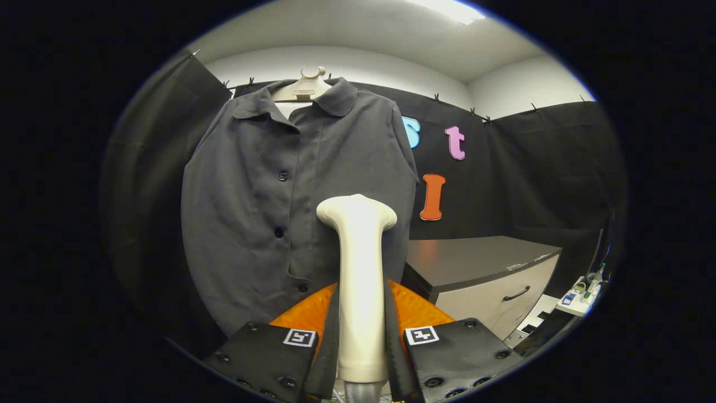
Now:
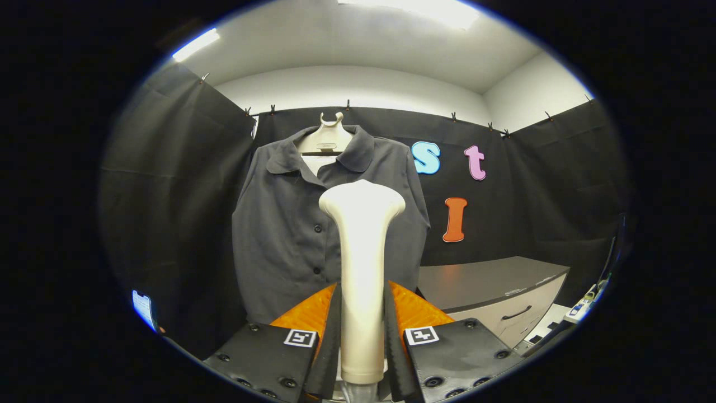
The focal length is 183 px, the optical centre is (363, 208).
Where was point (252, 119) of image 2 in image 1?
[228, 92]
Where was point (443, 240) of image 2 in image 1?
[420, 218]
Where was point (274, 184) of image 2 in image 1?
[238, 130]
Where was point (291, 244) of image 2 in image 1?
[249, 197]
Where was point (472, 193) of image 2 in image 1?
[450, 172]
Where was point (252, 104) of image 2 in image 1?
[232, 77]
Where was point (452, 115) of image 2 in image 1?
[435, 96]
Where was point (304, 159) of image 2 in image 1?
[276, 104]
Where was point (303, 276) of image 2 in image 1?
[261, 241]
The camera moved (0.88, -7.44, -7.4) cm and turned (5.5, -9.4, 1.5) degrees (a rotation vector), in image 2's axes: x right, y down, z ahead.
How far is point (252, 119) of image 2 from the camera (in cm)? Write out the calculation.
Match in image 1: (228, 92)
Lens distortion: too large to triangulate
Estimated depth: about 107.0 cm
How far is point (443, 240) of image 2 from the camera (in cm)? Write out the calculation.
Match in image 1: (420, 218)
Lens distortion: too large to triangulate
Estimated depth: about 106.7 cm
